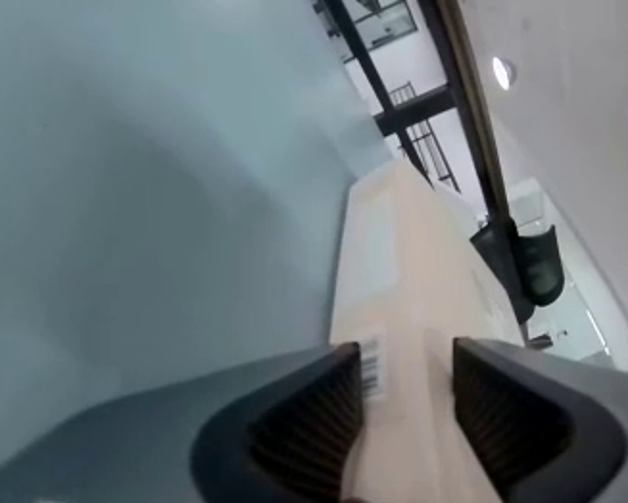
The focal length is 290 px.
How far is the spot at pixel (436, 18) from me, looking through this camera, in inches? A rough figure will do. about 17 in
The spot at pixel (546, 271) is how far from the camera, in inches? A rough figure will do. about 31 in
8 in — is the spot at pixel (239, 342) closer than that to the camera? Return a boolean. true
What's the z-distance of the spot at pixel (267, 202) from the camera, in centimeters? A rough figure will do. about 16 cm
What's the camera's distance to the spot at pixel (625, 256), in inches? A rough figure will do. about 79 in
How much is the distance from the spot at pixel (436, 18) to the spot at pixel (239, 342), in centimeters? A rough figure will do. about 66 cm
